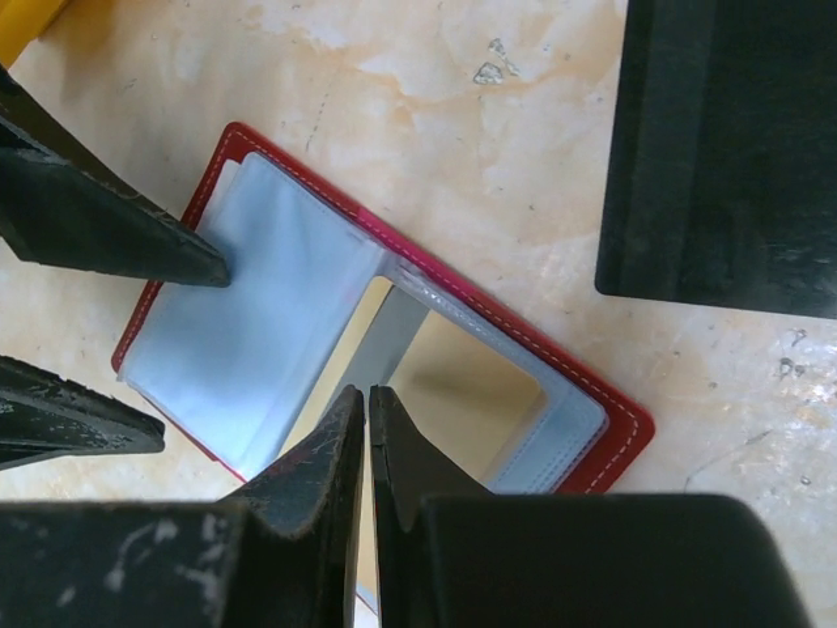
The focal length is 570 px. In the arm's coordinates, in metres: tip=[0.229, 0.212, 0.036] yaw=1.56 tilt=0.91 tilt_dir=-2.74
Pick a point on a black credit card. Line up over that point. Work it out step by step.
Black credit card: at (759, 84)
Going straight down, the gripper lands at: (408, 381)
Offset right in the image ≈ 0.087 m
Offset up in the image ≈ 0.074 m
Image right, in the arm's axes = (cos(yaw), sin(yaw)) = (cos(1.56), sin(1.56)) = (0.011, 1.000)
Image up, in the arm's axes = (-sin(yaw), cos(yaw)) = (-1.000, 0.011)
Move = offset right × image right + offset up × image up = 0.087 × (0.011, 1.000) + 0.074 × (-1.000, 0.011) = (-0.073, 0.088) m
Target = tip + move = (0.229, 0.212) + (-0.073, 0.088) = (0.156, 0.300) m
Distance to move = √((-0.073)² + 0.088²) = 0.114 m
Lined up already (within 0.02 m)? 0.114 ≥ 0.02, so no
